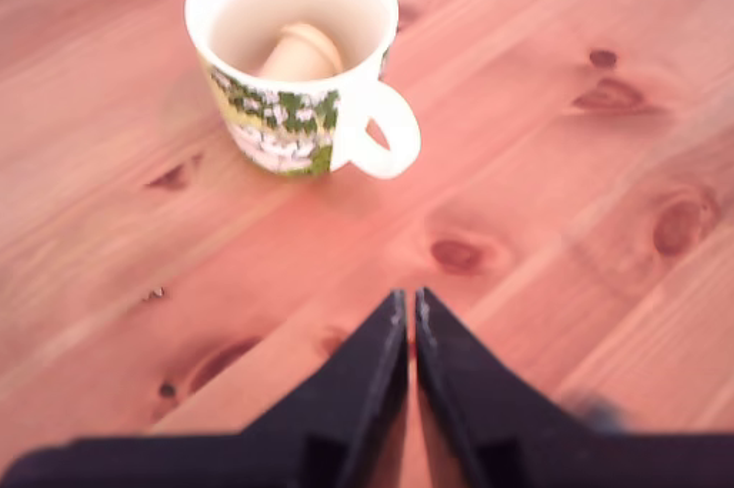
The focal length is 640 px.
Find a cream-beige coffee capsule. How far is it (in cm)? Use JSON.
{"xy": [297, 53], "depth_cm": 29.5}
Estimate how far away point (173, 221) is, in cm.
29.0
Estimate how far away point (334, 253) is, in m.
0.289
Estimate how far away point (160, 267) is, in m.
0.279
